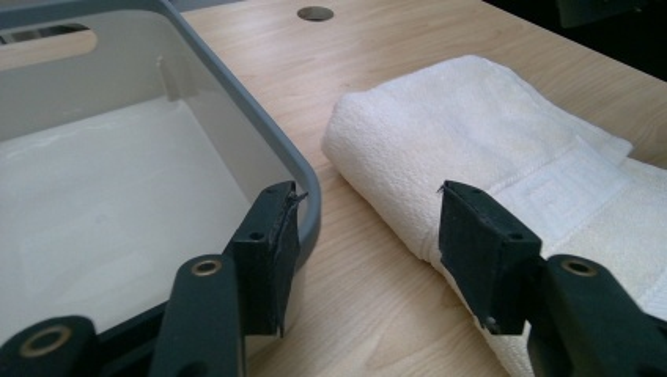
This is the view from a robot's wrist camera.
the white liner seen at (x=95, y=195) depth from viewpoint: 235 mm
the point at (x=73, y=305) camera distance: 186 mm
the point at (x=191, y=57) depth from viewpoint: 231 mm
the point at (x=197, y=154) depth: 264 mm
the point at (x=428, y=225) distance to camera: 180 mm
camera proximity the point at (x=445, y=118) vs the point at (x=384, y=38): the point at (x=445, y=118)
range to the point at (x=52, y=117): 272 mm
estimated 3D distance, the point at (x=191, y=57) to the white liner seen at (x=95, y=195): 117 mm
